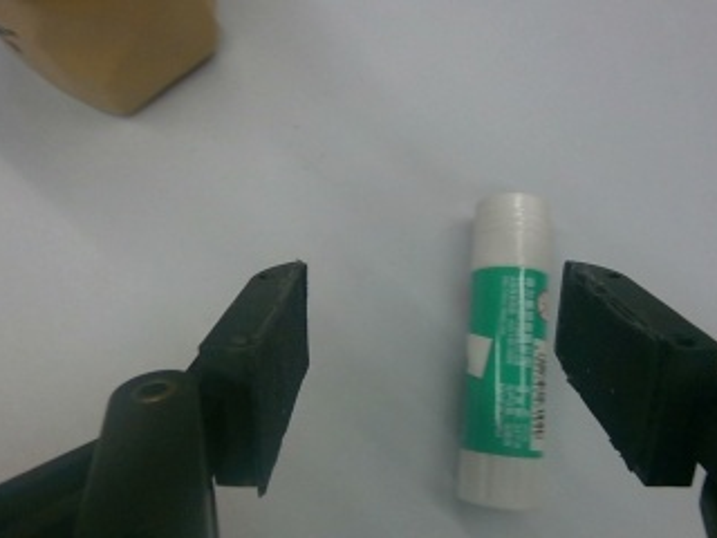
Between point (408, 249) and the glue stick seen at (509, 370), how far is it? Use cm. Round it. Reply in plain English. The 3D distance between the glue stick seen at (509, 370) and point (408, 249) comes to 6 centimetres.
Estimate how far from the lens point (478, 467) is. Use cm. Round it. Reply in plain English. The photo places point (478, 467) at a depth of 14 centimetres.
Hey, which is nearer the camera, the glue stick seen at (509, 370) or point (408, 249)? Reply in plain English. Depth-wise, of the glue stick seen at (509, 370) and point (408, 249), the nearer is the glue stick seen at (509, 370).
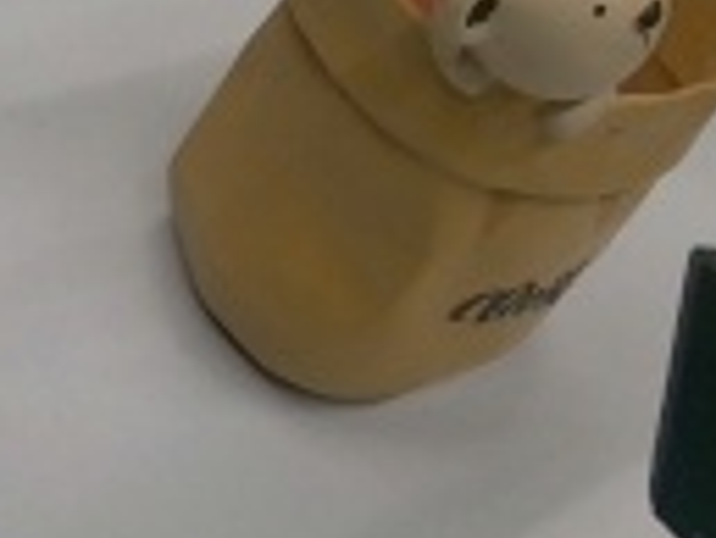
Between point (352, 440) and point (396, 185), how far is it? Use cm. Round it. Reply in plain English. The 3D distance between point (396, 185) and point (352, 440) comes to 6 centimetres.
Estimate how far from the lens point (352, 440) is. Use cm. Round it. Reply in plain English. The photo places point (352, 440) at a depth of 23 centimetres.
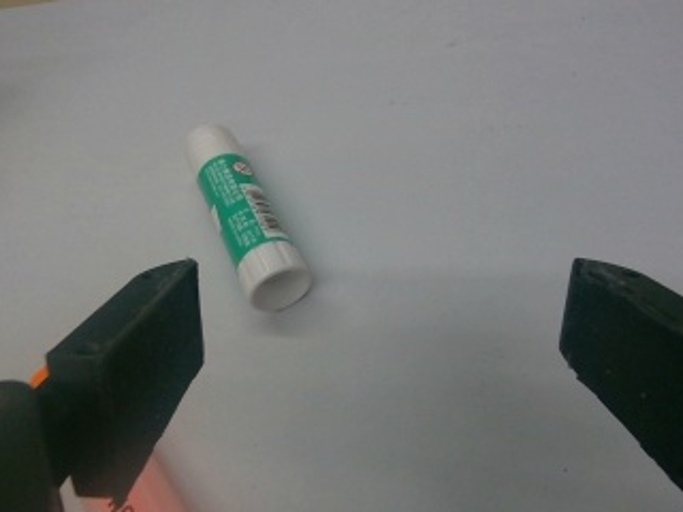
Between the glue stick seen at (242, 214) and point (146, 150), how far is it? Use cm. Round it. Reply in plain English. The 3D distance between point (146, 150) and the glue stick seen at (242, 214) comes to 11 centimetres.
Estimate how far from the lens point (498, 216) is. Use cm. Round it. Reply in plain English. The photo places point (498, 216) at a depth of 18 centimetres.
